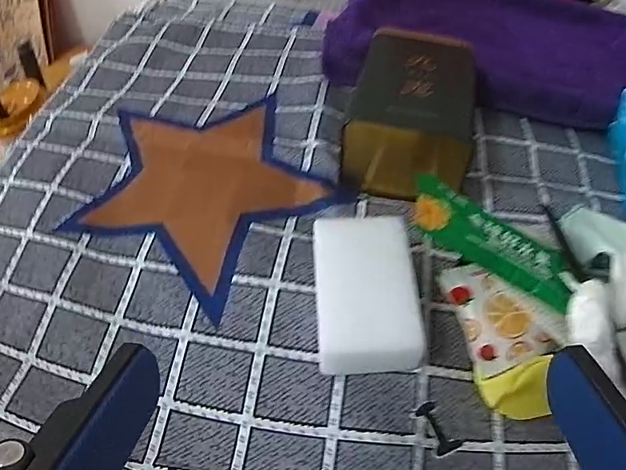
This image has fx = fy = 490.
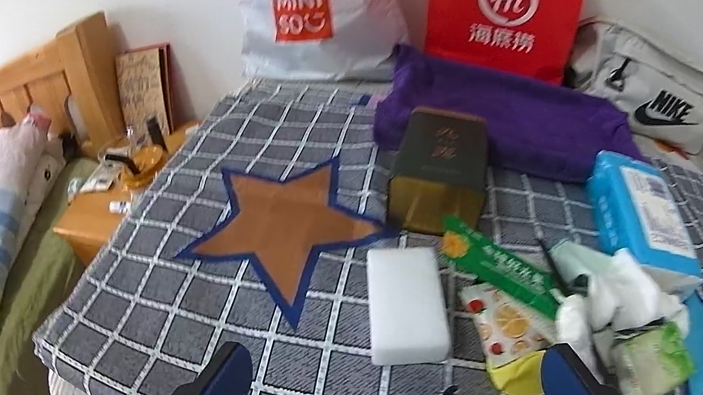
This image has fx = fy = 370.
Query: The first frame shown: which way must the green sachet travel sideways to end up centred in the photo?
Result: left
